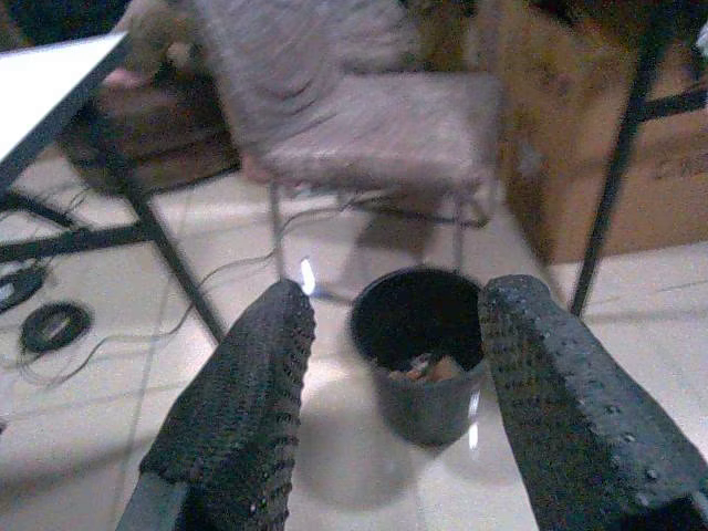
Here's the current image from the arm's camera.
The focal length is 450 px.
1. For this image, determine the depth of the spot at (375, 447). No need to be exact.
0.85 m
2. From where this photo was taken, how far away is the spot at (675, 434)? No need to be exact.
0.07 m
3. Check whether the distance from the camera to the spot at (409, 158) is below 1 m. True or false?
True
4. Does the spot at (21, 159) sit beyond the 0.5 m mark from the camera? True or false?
False
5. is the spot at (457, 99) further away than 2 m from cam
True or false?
False
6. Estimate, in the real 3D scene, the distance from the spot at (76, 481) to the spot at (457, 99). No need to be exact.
1.06 m
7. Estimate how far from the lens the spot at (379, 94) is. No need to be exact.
0.95 m
